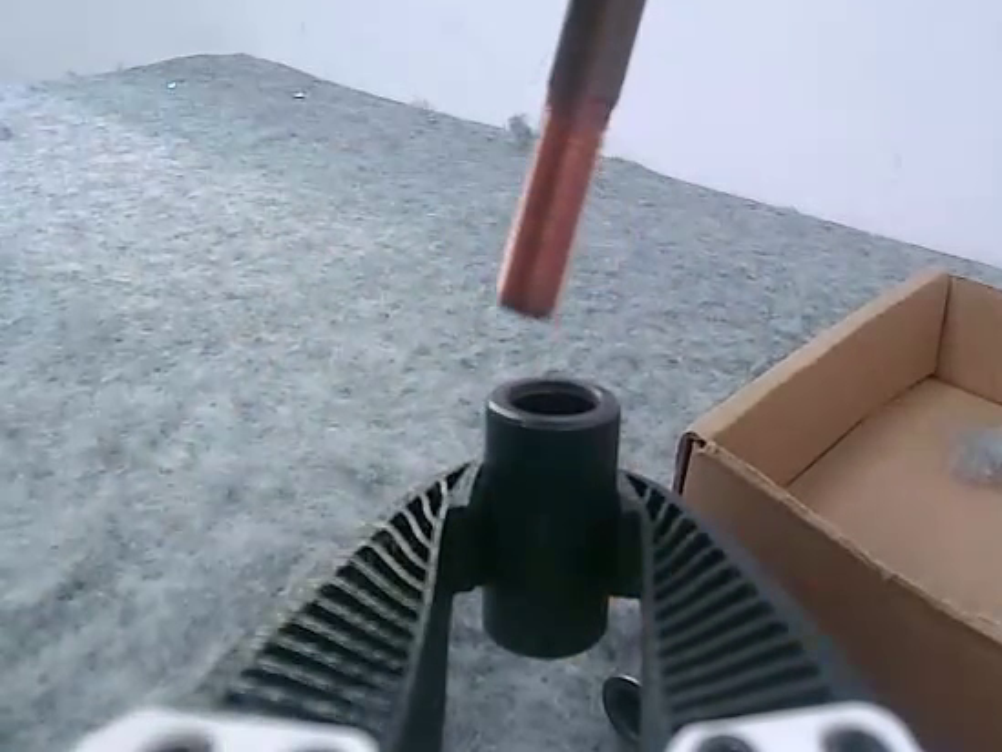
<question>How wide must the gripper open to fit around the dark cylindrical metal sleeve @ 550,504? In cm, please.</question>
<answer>1.8 centimeters.</answer>
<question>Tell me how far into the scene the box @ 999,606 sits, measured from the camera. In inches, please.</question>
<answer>7.9 inches.</answer>
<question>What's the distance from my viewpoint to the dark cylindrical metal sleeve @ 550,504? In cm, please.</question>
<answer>10.8 centimeters.</answer>
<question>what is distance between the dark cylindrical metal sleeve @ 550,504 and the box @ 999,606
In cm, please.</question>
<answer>14.6 centimeters.</answer>
